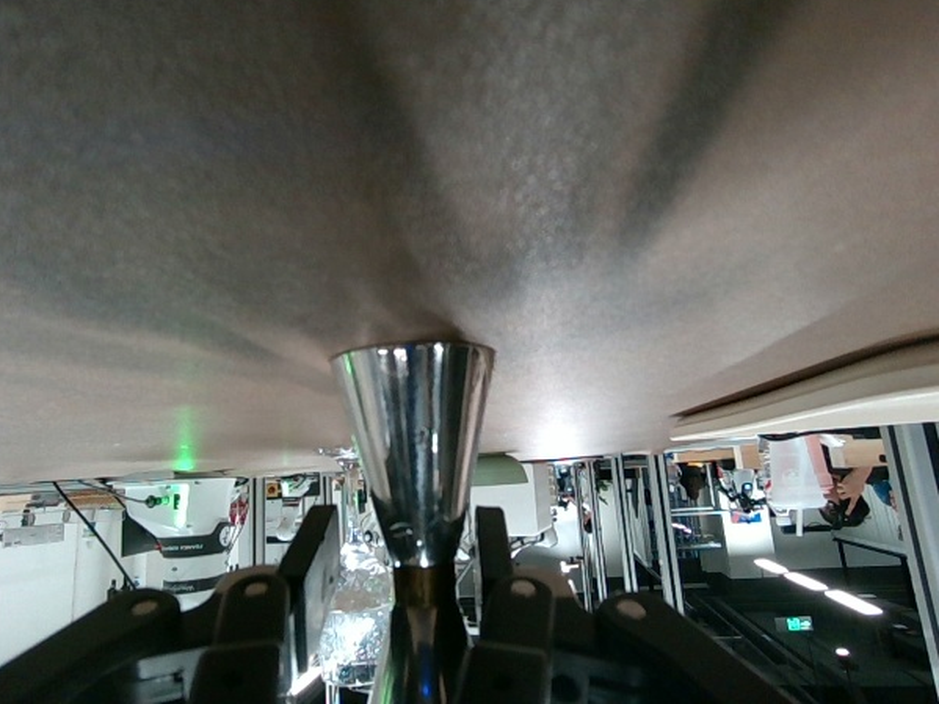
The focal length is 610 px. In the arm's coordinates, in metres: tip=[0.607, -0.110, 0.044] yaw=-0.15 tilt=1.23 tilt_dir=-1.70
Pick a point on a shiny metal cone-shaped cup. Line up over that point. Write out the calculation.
Shiny metal cone-shaped cup: at (414, 439)
Spot straight below the gripper: (391, 379)
Error right in the picture ≈ 0.007 m
Error up in the picture ≈ 0.040 m, after correcting for the viewing angle (in raw pixels, the point is below the landing spot)
Picture right, in the arm's axes = (cos(yaw), sin(yaw)) = (cos(-0.15), sin(-0.15)) = (0.989, -0.149)
Picture up, in the arm's axes = (-sin(yaw), cos(yaw)) = (0.149, 0.989)
Move = error right · picture right + error up · picture up = 0.007 · (0.989, -0.149) + 0.040 · (0.149, 0.989) = (0.013, 0.039) m
Goal = tip + move = (0.607, -0.110) + (0.013, 0.039) = (0.620, -0.071) m
Distance to move = √(0.013² + 0.039²) = 0.041 m
Lined up before the move (within 0.02 m)? 0.041 ≥ 0.02, so no
